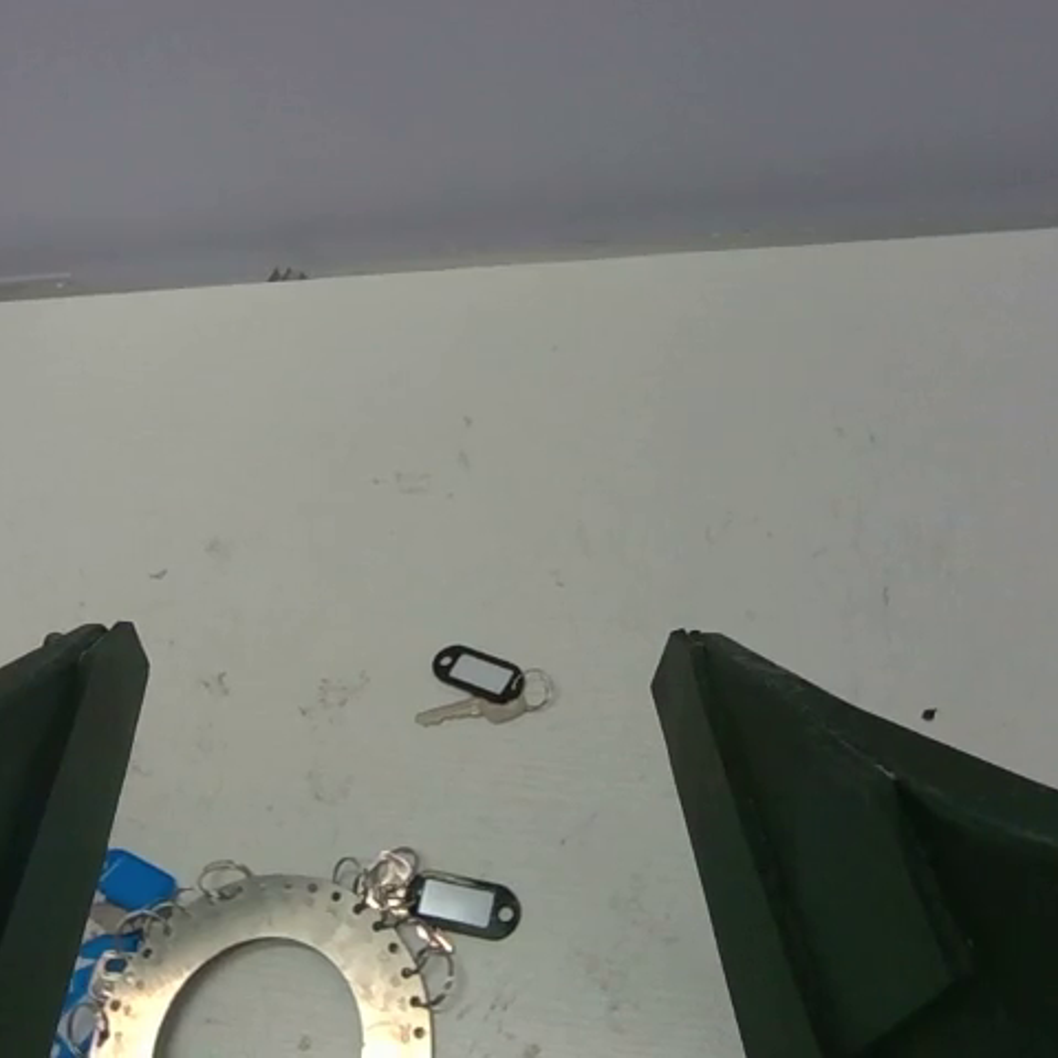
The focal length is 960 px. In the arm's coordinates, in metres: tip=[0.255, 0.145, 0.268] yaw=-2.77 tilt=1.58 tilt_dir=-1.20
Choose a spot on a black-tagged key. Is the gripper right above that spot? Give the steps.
Black-tagged key: at (466, 904)
Spot straight below the gripper: (595, 1042)
Offset right in the image ~ -0.047 m
Offset up in the image ~ 0.054 m
Image right, in the arm's axes = (cos(yaw), sin(yaw)) = (cos(-2.77), sin(-2.77)) = (-0.932, -0.363)
Image up, in the arm's axes = (-sin(yaw), cos(yaw)) = (0.363, -0.932)
Move = offset right * image right + offset up * image up = -0.047 * (-0.932, -0.363) + 0.054 * (0.363, -0.932) = (0.063, -0.033) m
New position = tip + move = (0.255, 0.145) + (0.063, -0.033) = (0.318, 0.112) m
Distance to move = sqrt(0.063**2 + (-0.033)**2) = 0.071 m
Lined up (within 0.02 m)? 0.071 >= 0.02, so no
